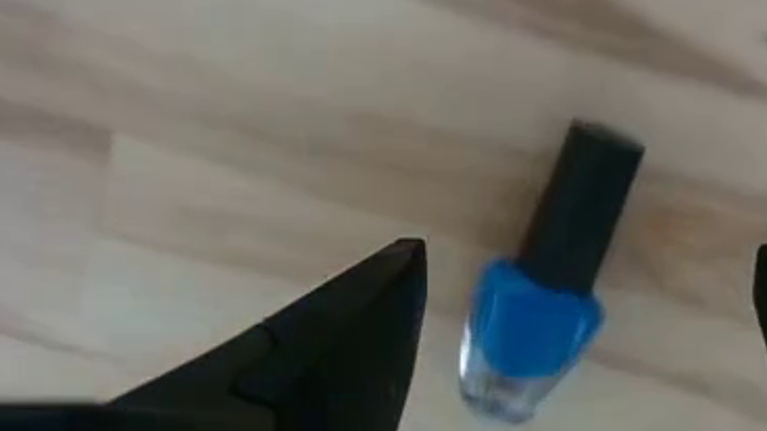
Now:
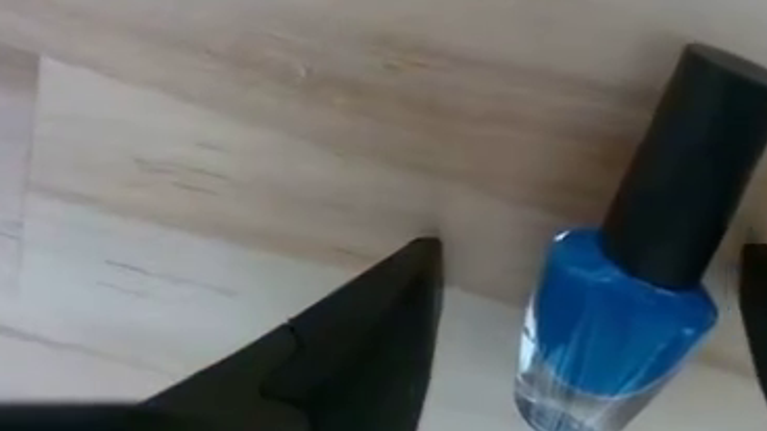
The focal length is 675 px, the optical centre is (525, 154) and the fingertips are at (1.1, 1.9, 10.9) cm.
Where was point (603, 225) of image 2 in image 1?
[519, 250]
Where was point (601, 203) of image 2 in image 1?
[516, 234]
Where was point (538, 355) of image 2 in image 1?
[476, 355]
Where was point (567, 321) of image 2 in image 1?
[499, 325]
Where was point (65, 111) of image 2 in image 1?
[129, 173]
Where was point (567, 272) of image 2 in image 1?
[497, 287]
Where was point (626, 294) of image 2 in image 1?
[540, 303]
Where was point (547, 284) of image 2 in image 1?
[481, 298]
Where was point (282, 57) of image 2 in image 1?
[290, 132]
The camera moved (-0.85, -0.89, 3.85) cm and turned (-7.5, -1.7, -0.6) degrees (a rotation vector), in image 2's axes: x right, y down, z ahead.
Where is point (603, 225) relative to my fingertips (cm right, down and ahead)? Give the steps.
Same point in image 1: (519, 250)
Lens distortion: small
Without the rotation = (519, 250) rotated by (7.5, 1.7, 0.6) degrees = (538, 161)
Parallax in x = 538 - 603 = -65 px
Pixels from centre = 538 - 525 = 13 px
Depth = (focal length * move right - pixels from centre * move ahead) / parallax = (675 * (-0.85) - 13 * 3.85) / (-65) = (-573.75 - 50.05) / (-65) = -623.8 / (-65) = 9.6 cm
Right of the camera = (x - centre x) * depth / focal length = (603 - 525) * 9.6 / 675 = 1.1 cm
Down from the camera = (y - centre y) * depth / focal length = (225 - 154) * 9.6 / 675 = 1.0 cm
Offset = (right, down, depth) - fingertips = (1.1, 1.0, 9.6) - (1.1, 1.9, 10.9) = (0.0, -0.9, -1.3) cm
Between the fingers? maybe
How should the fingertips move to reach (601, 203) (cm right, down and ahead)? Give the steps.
Same point in image 1: (516, 234)
Lens distortion: small
Without the rotation = (516, 234) rotated by (7.5, 1.7, 0.6) degrees = (536, 145)
Parallax in x = 536 - 601 = -65 px
Pixels from centre = 536 - 525 = 11 px
Depth = (focal length * move right - pixels from centre * move ahead) / parallax = (675 * (-0.85) - 11 * 3.85) / (-65) = (-573.75 - 42.35) / (-65) = -616.1 / (-65) = 9.5 cm
Right of the camera = (x - centre x) * depth / focal length = (601 - 525) * 9.5 / 675 = 1.1 cm
Down from the camera = (y - centre y) * depth / focal length = (203 - 154) * 9.5 / 675 = 0.7 cm
Offset = (right, down, depth) - fingertips = (1.1, 0.7, 9.5) - (1.1, 1.9, 10.9) = (0.0, -1.2, -1.4) cm
Between the fingers? maybe
